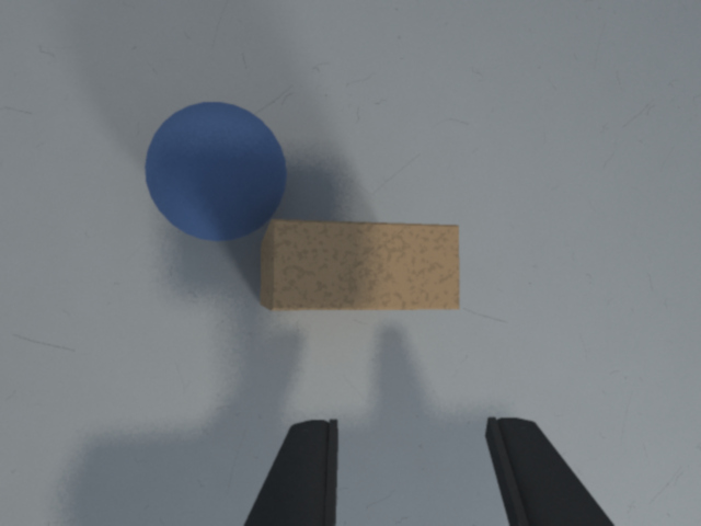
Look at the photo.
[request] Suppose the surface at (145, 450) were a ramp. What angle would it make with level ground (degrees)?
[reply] 0
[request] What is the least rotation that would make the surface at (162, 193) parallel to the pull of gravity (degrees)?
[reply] 33
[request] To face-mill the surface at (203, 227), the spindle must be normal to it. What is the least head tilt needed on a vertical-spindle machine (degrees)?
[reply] 64
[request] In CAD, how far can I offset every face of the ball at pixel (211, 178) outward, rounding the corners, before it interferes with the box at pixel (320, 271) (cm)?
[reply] 0.4
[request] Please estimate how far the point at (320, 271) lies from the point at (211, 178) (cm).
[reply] 5.7
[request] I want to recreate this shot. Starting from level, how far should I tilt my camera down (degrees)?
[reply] 77
